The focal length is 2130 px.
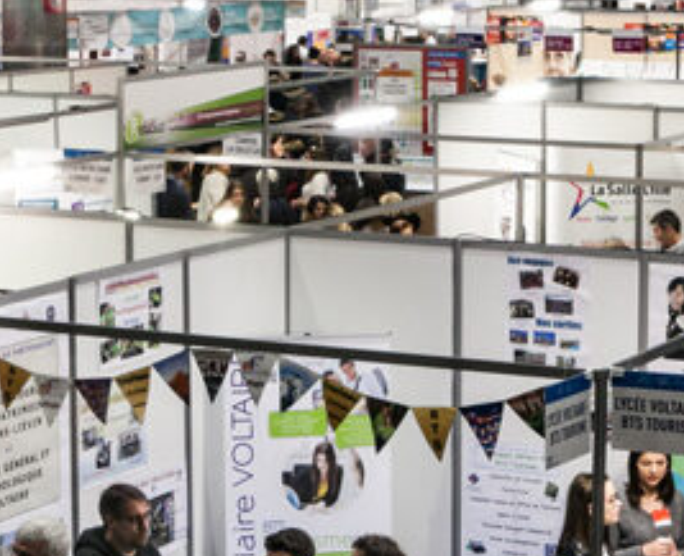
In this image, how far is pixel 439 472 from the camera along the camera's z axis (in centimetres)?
844

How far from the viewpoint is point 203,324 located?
8904 mm

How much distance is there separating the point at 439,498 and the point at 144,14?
45.7 ft

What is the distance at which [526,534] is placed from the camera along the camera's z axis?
8.08 meters

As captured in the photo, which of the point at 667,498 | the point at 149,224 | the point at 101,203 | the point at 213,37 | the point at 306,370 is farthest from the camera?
the point at 213,37

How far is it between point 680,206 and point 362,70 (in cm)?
542

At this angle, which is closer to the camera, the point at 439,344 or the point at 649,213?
the point at 439,344

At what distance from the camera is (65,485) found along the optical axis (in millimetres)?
7087

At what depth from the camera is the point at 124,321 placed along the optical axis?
8453 mm

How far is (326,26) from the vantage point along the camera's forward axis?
24872 millimetres

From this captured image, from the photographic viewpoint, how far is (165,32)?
21870 mm

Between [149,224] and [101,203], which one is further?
[101,203]

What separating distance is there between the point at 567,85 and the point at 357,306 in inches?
326

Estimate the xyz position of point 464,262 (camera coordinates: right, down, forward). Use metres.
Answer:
(0.53, -0.07, 9.10)

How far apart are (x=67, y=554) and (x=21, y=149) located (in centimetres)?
784

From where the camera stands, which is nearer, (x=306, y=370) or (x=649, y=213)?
(x=306, y=370)

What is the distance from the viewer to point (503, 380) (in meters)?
8.65

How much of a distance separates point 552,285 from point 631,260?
0.36m

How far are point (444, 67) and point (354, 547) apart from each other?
12.9 m

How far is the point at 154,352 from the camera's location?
7725 millimetres

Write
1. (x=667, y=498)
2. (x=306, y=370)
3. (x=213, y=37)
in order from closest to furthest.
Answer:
(x=306, y=370), (x=667, y=498), (x=213, y=37)

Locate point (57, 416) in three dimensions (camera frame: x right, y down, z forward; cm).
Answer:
(-94, 46, 702)

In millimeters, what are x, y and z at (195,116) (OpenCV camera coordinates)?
(-1088, -1203, 15858)
